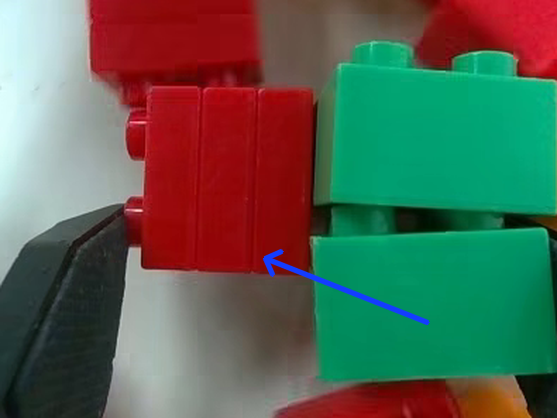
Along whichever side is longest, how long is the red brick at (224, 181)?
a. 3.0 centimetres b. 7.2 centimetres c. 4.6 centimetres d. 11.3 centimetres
a
